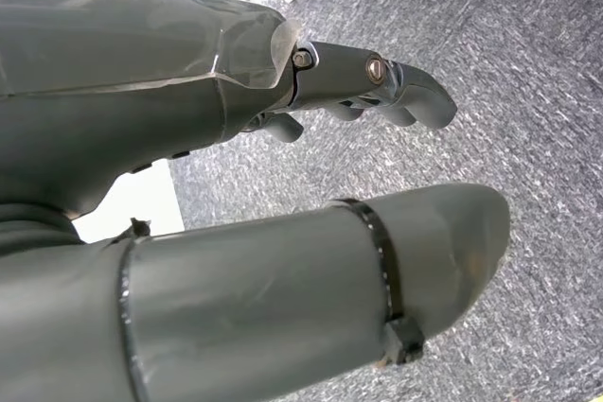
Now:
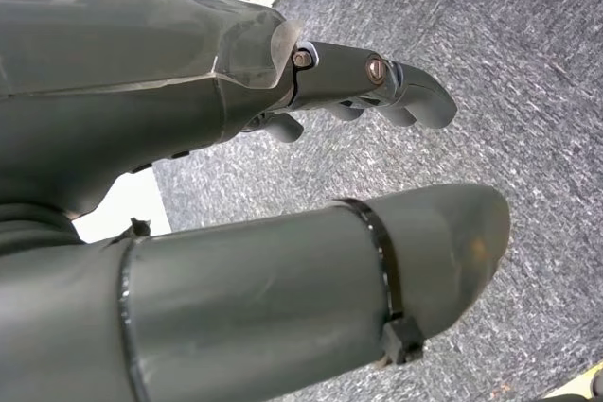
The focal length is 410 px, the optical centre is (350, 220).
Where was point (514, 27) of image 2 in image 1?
[547, 33]
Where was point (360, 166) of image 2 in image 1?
[377, 166]
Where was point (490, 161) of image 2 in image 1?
[514, 170]
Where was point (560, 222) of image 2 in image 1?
[584, 239]
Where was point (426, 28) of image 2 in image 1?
[453, 29]
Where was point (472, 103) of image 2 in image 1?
[498, 109]
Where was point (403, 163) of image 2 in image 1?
[422, 166]
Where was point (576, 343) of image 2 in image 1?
[594, 365]
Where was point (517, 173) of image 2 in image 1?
[541, 185]
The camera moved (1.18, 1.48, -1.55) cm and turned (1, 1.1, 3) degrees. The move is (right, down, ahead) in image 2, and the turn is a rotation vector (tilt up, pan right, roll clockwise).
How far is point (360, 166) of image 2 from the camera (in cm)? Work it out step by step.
Match in image 1: (377, 166)
Lens distortion: small
With the camera's turn undone = (377, 166) rotated by (-1, -1.1, -3) degrees = (366, 172)
Shift in x = 366 - 360 = 6 px, too small to triangulate
Estimated depth ≈ 80.8 cm
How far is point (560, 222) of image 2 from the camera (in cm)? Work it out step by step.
Match in image 1: (584, 239)
Lens distortion: small
With the camera's turn undone = (584, 239) rotated by (-1, -1.1, -3) degrees = (575, 234)
Shift in x = 575 - 560 = 15 px
Pixels from centre = 575 - 350 = 225 px
Depth = (focal length * move right - pixels from centre * move ahead) / shift = (410 * 1.18 - 225 * (-1.55)) / 15 = (483.8 - (-348.75)) / 15 = 832.55 / 15 = 55.5 cm
